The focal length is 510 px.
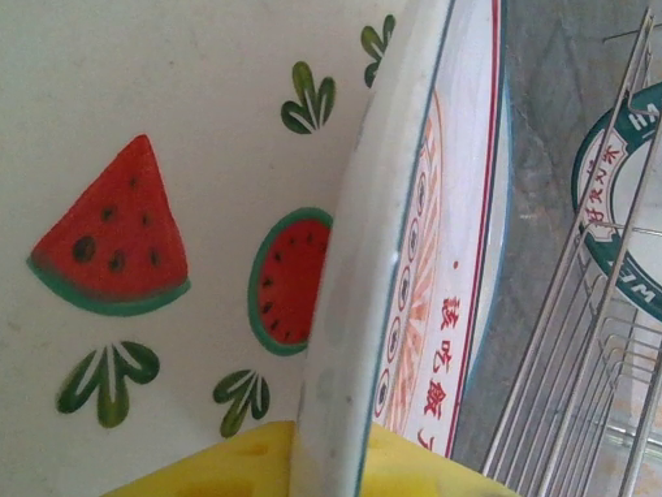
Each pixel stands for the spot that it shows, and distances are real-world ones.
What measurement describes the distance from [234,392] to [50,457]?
4.5 centimetres

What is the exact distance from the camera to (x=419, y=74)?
0.07 m

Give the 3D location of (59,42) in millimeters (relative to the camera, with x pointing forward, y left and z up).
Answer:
(83, 45, 34)

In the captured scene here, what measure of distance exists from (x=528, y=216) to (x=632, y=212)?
2.11 inches

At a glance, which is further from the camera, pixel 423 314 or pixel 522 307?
pixel 522 307

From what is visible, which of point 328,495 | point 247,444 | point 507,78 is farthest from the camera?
point 507,78

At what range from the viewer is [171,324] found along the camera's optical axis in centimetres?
11.0

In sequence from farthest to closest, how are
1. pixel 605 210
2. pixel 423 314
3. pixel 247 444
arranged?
pixel 605 210
pixel 423 314
pixel 247 444

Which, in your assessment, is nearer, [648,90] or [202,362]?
[202,362]

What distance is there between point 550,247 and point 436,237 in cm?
21.4

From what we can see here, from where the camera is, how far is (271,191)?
0.416 ft

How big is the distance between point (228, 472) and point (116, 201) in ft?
0.18

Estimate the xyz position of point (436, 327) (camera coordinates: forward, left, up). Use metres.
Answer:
(0.179, -0.037, -0.027)

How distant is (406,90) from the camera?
66 mm

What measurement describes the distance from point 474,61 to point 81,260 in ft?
0.36

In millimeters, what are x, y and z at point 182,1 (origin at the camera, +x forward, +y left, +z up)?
(101, 30, 49)

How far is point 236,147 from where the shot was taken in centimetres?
11.7

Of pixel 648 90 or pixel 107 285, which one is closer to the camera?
pixel 107 285

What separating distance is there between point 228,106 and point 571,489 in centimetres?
57.7

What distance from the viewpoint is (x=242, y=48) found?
0.11 m

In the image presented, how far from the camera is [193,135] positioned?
0.353 feet

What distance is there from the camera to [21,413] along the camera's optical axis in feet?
0.28

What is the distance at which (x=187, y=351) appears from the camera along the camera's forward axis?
0.375 feet
